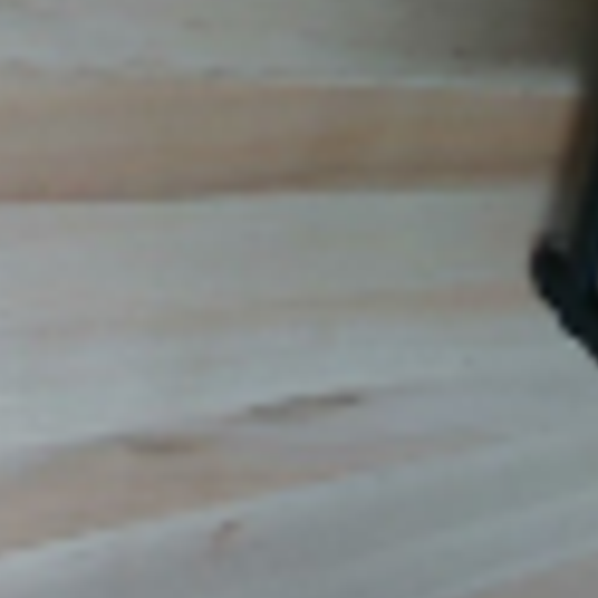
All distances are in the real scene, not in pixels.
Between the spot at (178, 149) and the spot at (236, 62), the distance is 3.0 cm.
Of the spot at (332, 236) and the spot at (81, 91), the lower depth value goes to the spot at (81, 91).
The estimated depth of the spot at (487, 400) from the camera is 55.2 cm.
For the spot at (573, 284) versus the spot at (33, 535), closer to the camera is the spot at (33, 535).
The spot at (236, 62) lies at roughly 40.4 cm from the camera.
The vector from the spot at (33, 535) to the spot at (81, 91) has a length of 12.5 cm.
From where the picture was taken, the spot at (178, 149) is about 40.3 cm away.
